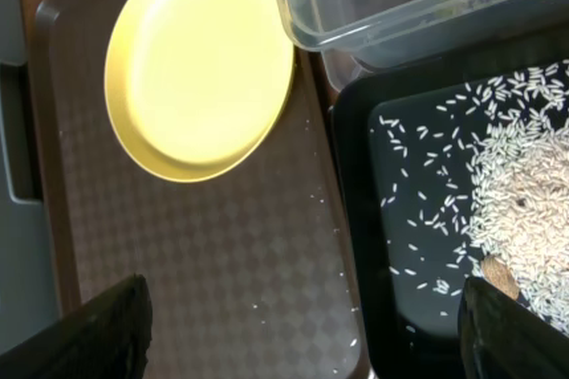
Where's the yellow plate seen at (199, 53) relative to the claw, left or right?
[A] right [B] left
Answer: [B] left
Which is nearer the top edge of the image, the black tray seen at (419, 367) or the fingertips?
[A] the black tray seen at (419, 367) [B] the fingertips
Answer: [B] the fingertips
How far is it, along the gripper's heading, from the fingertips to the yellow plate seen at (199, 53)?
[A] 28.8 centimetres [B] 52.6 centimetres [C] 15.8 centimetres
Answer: [A] 28.8 centimetres
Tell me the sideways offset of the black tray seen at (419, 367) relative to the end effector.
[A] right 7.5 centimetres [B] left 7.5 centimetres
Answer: [A] right 7.5 centimetres
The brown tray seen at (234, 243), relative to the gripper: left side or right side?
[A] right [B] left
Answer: [B] left
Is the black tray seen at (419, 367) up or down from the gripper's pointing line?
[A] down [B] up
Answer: [A] down
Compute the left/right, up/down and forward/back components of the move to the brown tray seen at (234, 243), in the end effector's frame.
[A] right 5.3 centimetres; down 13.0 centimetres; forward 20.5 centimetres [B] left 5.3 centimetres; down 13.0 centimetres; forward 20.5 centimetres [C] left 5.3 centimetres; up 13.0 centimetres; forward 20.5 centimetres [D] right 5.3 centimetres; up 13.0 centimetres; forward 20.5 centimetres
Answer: [B] left 5.3 centimetres; down 13.0 centimetres; forward 20.5 centimetres
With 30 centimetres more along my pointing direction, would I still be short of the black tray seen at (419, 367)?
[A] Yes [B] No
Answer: [B] No
